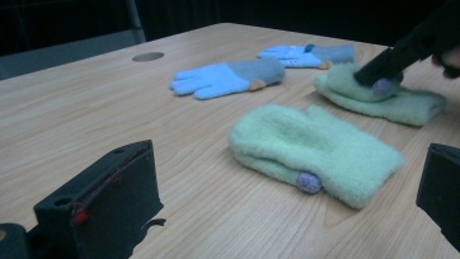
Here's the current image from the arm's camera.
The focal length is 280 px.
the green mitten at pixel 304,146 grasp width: 11 cm
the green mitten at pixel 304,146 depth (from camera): 19 cm
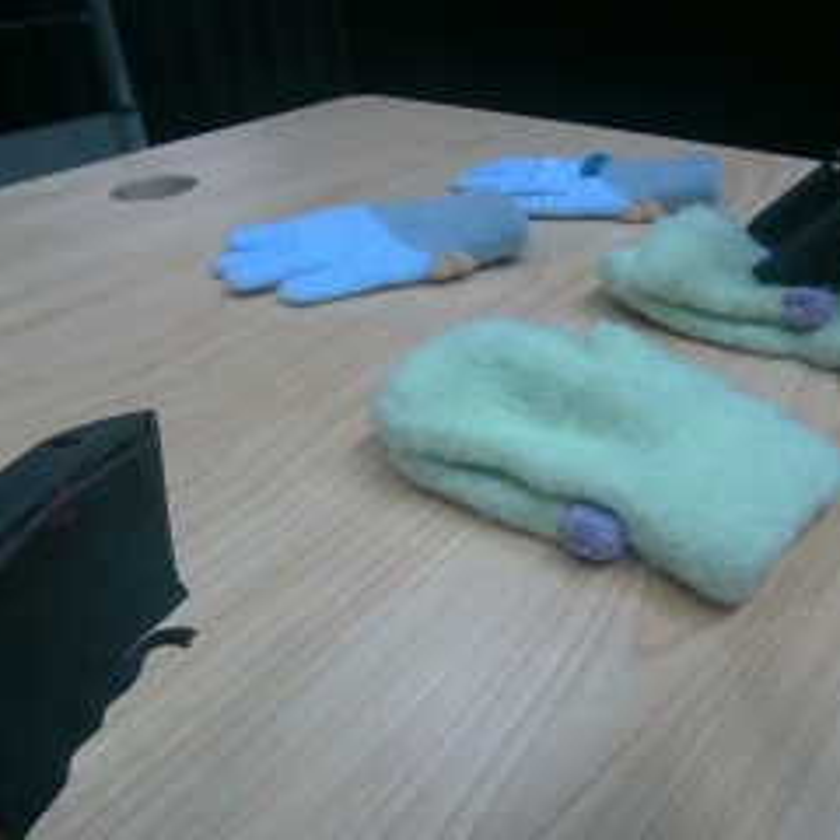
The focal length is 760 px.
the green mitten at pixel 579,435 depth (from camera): 19 cm
